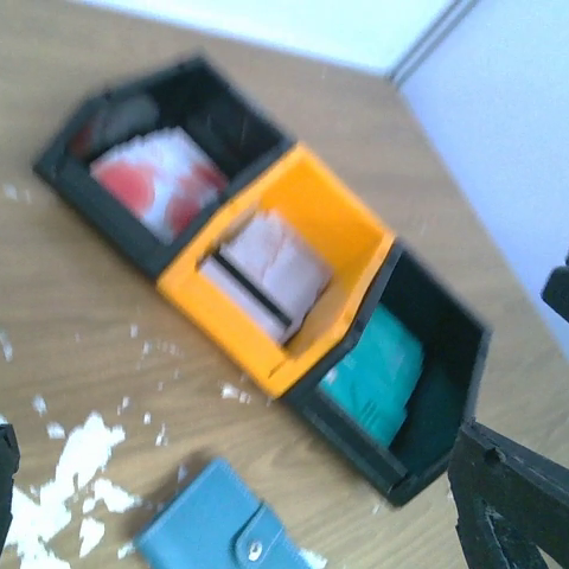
Question: Give the along-axis distance from the fingertip plane to the card holder at (215, 526). In m, please. Number only.
Answer: 0.116

Question: Which way should you move, and how far in each direction, so you point directly at the card holder at (215, 526), in m?
Answer: left: 0.009 and down: 0.174

